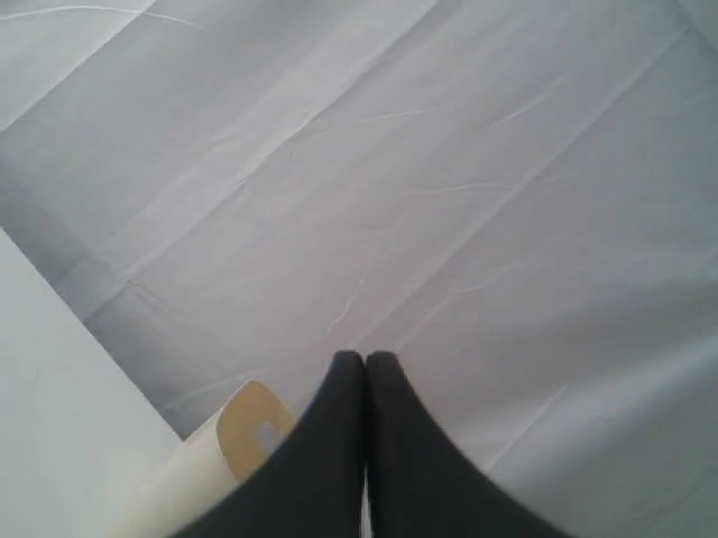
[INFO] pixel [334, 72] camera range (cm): 76
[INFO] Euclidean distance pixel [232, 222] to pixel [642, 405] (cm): 62
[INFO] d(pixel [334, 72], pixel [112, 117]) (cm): 31
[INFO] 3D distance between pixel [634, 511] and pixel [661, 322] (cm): 26
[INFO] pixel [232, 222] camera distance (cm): 76
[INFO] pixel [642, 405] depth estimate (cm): 77
